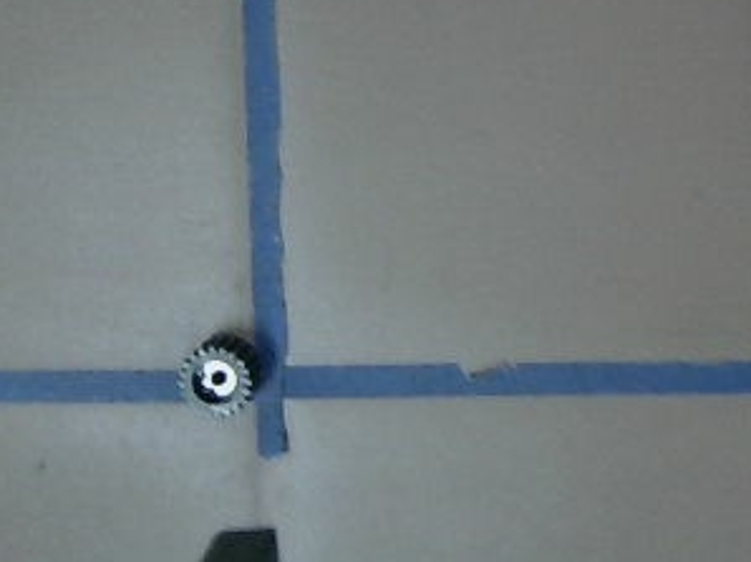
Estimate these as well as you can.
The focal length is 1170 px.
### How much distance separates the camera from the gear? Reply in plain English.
The camera's distance to the gear comes out to 13.3 inches.

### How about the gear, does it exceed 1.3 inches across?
No

